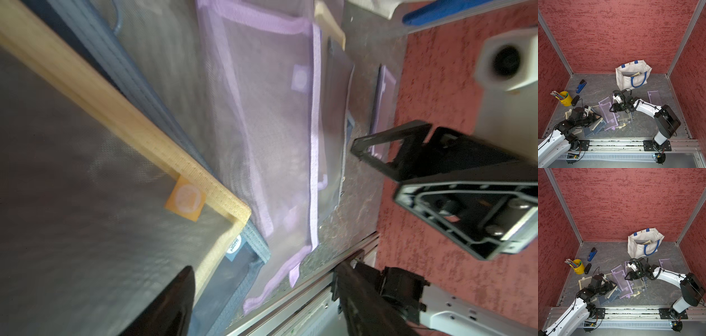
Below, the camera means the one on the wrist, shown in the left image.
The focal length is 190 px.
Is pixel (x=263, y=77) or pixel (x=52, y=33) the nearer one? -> Pixel (x=52, y=33).
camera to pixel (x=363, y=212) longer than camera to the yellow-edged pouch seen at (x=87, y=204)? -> Yes.
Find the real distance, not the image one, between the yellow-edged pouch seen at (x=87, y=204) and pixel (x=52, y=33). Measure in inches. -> 2.5 inches.
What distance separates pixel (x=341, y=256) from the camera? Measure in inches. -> 17.1 inches.
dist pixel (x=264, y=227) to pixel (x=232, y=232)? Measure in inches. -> 1.9 inches.
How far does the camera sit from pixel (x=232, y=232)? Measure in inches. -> 5.2 inches.
